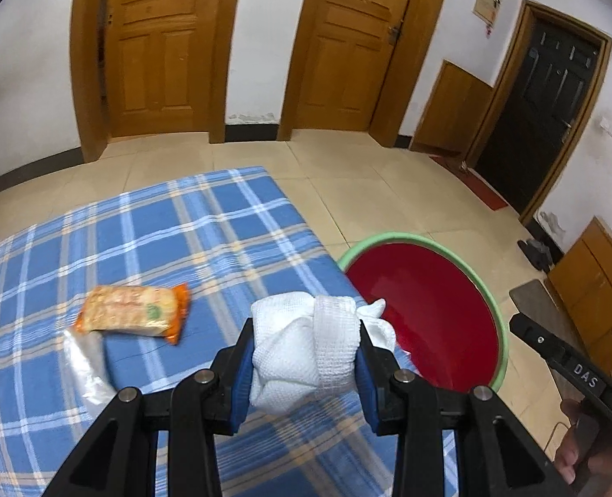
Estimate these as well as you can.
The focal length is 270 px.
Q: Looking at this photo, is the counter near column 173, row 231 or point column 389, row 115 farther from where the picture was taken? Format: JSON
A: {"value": "point column 389, row 115"}
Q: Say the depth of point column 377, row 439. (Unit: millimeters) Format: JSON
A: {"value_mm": 150}
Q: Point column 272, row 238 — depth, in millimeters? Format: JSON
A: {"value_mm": 274}
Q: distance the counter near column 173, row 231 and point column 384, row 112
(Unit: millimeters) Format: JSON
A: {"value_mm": 2156}
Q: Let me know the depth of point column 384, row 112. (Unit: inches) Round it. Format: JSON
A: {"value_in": 76}
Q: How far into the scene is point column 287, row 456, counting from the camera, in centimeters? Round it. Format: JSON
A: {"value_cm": 14}
